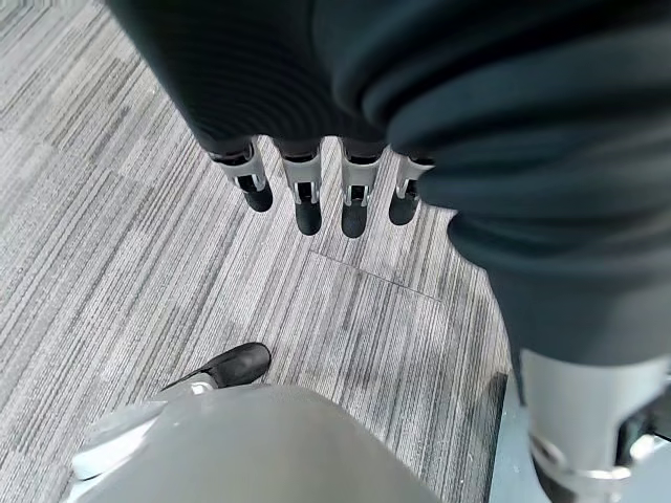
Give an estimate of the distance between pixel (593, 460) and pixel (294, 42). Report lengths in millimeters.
167 mm
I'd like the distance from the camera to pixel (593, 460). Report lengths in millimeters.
124 mm
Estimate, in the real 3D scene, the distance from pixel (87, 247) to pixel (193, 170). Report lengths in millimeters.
216 mm
